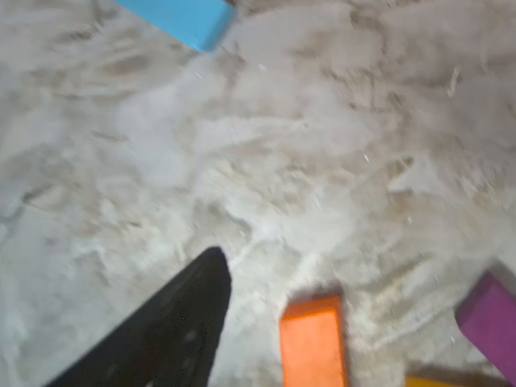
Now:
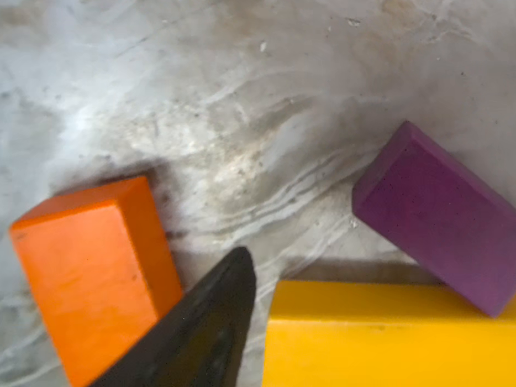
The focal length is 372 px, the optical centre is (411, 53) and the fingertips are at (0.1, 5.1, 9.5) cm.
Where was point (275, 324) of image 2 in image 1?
out of view
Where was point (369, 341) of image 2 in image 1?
out of view
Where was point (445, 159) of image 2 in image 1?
[513, 297]
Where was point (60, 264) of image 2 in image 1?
[299, 348]
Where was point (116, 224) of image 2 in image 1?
[332, 323]
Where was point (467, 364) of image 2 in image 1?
out of view
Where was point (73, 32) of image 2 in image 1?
[316, 208]
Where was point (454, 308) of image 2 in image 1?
out of view
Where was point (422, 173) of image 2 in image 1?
[500, 304]
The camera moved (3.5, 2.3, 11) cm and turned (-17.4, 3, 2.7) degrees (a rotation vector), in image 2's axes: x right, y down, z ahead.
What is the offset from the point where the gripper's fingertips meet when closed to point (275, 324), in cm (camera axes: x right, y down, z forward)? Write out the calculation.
In image 1: out of view, so can't triangulate
Depth by eye ≈ 11.1 cm
Right of the camera ≈ -4.1 cm
Down from the camera ≈ 7.5 cm
Offset = (right, down, depth) - fingertips = (-4.1, 7.5, 11.1) - (0.1, 5.1, 9.5) = (-4.2, 2.4, 1.6) cm
Would the fingertips close on that exact spot? no
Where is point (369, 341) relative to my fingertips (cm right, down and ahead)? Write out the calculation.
In image 1: out of view, so can't triangulate
Depth by eye ≈ 11.5 cm
Right of the camera ≈ -1.3 cm
Down from the camera ≈ 8.3 cm
Offset = (right, down, depth) - fingertips = (-1.3, 8.3, 11.5) - (0.1, 5.1, 9.5) = (-1.4, 3.2, 2.0) cm
Would the fingertips close on that exact spot? no
